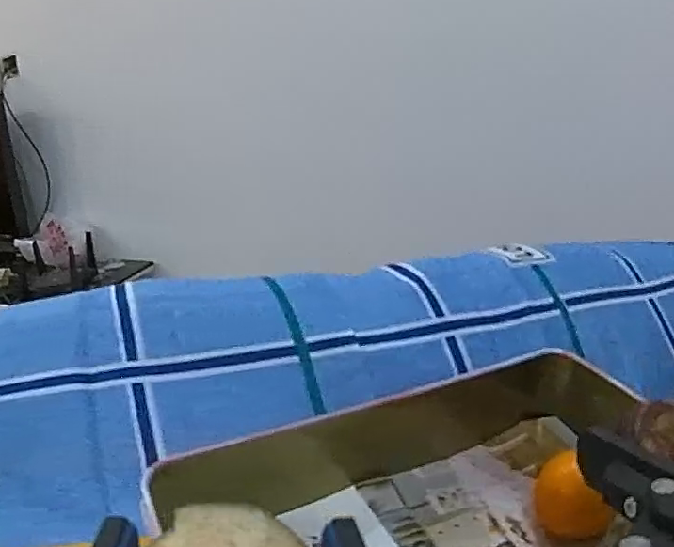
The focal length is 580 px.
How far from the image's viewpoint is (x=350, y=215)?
1299 millimetres

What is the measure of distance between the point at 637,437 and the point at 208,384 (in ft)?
0.58

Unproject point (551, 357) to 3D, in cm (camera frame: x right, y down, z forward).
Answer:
(10.2, 3.5, 25.8)

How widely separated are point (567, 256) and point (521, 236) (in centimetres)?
87.6

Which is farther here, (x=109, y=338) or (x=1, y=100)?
(x=1, y=100)

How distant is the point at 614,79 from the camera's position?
100.7cm

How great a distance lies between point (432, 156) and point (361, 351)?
0.98m

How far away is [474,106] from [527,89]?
11.7 cm

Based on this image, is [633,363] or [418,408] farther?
[633,363]

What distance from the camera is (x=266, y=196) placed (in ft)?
4.43

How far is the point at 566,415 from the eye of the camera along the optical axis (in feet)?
0.86

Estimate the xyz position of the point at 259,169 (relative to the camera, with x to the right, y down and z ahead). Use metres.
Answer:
(-0.175, -0.247, 1.334)

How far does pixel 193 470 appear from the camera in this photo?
0.604 ft

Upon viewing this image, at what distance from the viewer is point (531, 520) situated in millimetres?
214

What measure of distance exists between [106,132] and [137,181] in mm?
164

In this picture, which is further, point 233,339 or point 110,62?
point 110,62

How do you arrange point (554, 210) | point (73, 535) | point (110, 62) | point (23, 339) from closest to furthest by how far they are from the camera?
point (73, 535) < point (23, 339) < point (554, 210) < point (110, 62)

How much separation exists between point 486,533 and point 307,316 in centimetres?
13.2

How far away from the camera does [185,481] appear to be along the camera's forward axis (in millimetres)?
183

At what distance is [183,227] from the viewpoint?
4.771 feet

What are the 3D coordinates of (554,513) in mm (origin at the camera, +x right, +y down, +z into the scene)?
(88, 87, 198)

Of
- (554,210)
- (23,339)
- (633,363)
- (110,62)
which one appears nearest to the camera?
(23,339)

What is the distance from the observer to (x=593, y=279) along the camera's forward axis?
0.33 m
